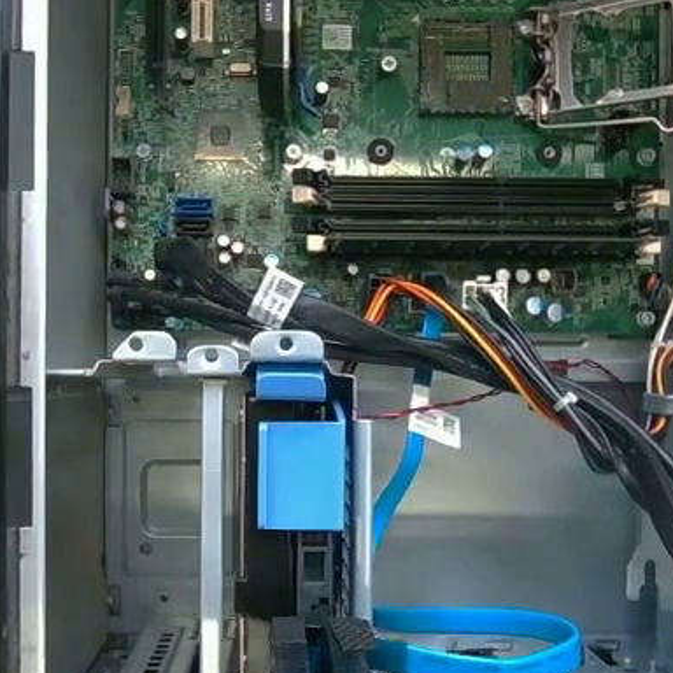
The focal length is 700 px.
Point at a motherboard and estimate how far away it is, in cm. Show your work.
Position in the image: (321, 120)
Edge pixels: (113, 145), (658, 145)
Apparent size = 658 - 113 = 545 px
Actual size ~ 24.3 cm
Distance = focal length * actual size / apparent size = 700 * 24.3 / 545 = 31.2 cm
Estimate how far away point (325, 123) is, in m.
0.308
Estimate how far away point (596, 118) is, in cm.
30.4
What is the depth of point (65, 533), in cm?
25.2
